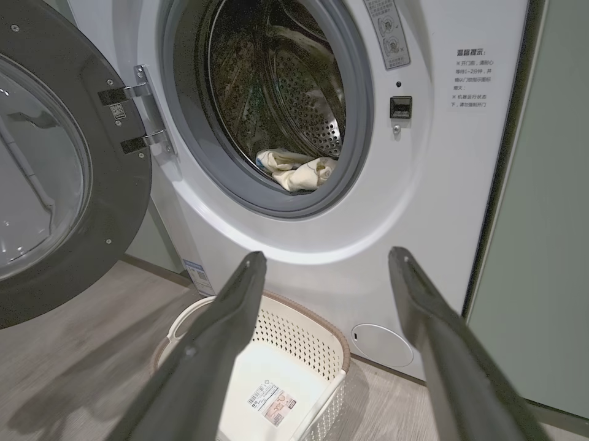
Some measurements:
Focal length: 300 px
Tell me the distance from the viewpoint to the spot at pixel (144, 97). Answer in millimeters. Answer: 489 mm
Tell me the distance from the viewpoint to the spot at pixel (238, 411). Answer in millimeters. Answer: 537 mm
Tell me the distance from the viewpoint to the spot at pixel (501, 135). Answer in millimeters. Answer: 246 mm
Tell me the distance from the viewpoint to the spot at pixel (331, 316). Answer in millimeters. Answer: 532 mm
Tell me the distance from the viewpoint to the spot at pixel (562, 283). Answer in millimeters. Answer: 282 mm
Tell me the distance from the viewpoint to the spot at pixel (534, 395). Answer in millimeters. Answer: 385 mm
